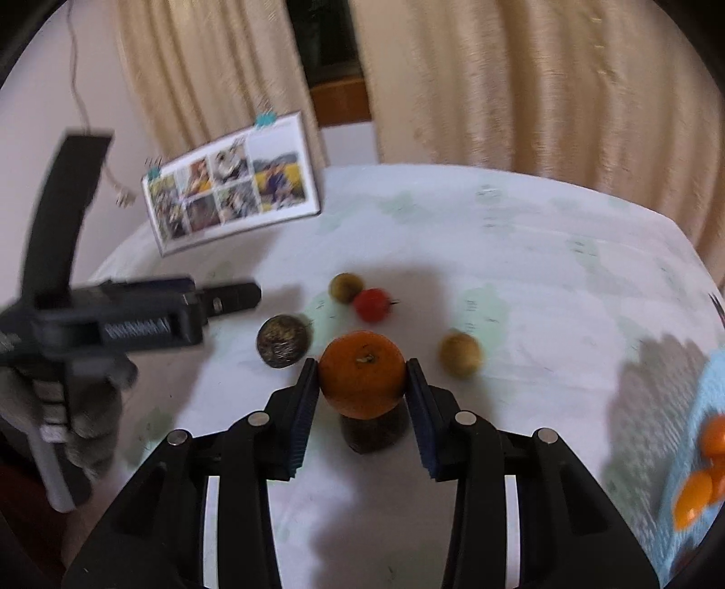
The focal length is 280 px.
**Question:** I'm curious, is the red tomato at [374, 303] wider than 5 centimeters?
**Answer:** No

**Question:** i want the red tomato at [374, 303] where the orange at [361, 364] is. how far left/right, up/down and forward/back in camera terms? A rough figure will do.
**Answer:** 1 centimeter left, 2 centimeters down and 9 centimeters back

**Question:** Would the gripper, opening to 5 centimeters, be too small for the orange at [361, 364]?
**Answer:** No

